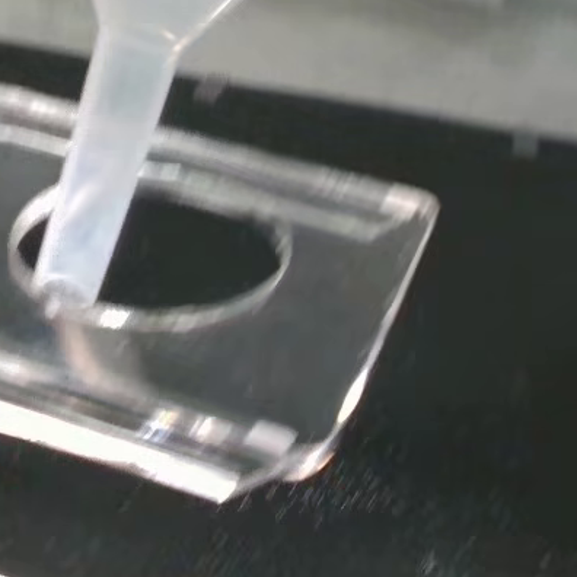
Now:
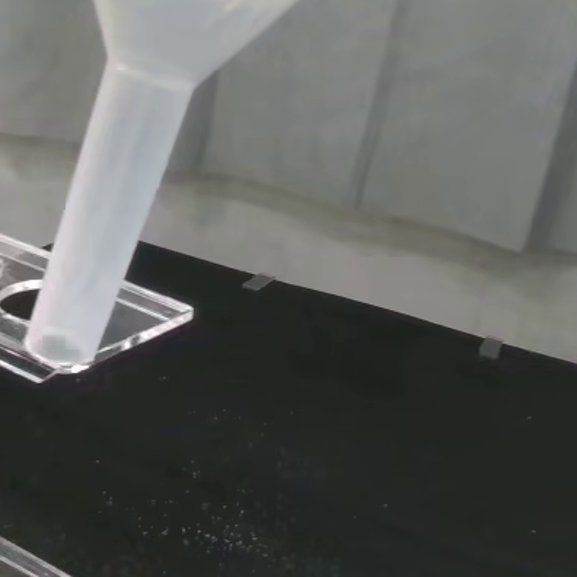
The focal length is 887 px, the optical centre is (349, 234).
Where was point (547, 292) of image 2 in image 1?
[517, 53]
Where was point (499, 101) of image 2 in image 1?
out of view
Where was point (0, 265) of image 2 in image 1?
out of view
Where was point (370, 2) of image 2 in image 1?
out of view
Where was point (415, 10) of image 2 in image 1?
out of view
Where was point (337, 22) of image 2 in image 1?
out of view
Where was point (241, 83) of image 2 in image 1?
out of view
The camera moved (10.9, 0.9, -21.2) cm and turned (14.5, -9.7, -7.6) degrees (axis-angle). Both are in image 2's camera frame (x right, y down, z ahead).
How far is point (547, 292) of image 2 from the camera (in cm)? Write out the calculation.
In image 1: (517, 53)
Lens distortion: small
Corrected for the turn = (517, 53) rotated by (-14.5, 9.7, 7.6) degrees = (684, 311)
Shift in x = 684 - 547 = 137 px
Pixels from centre = 684 - 349 = 335 px
Depth = (focal length * move right - pixels from centre * move ahead) / shift = (887 * 10.9 - 335 * (-21.2)) / 137 = (9668.3 - (-7102)) / 137 = 16770.3 / 137 = 122.4 cm
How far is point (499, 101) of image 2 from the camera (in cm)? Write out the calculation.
In image 1: out of view, so can't triangulate
Estimated depth: about 112.7 cm
